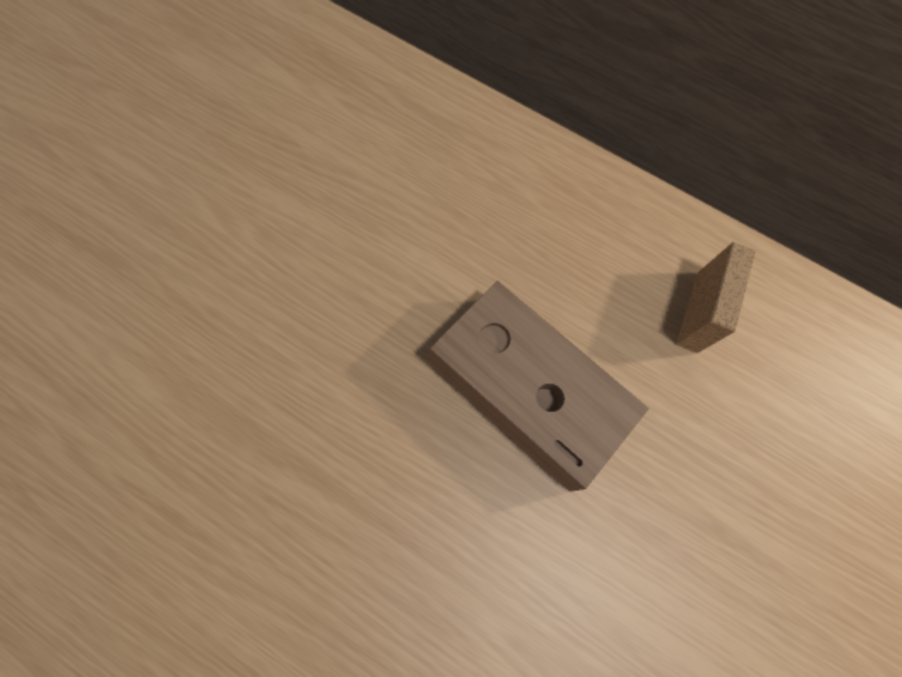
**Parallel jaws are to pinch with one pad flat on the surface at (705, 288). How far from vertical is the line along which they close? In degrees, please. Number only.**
90

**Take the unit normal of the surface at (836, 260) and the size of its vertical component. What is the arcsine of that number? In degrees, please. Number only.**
0

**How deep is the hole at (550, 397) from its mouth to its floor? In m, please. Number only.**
0.014

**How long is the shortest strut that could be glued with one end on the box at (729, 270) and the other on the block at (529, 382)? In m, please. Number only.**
0.060

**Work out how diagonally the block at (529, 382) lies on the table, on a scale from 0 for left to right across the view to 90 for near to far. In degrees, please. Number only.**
43

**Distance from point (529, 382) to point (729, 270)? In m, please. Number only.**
0.138

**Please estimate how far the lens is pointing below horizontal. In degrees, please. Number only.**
71

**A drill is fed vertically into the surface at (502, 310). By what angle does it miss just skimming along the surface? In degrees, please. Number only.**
90

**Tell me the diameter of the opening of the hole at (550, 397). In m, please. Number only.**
0.016

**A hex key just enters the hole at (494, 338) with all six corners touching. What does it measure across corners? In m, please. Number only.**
0.018

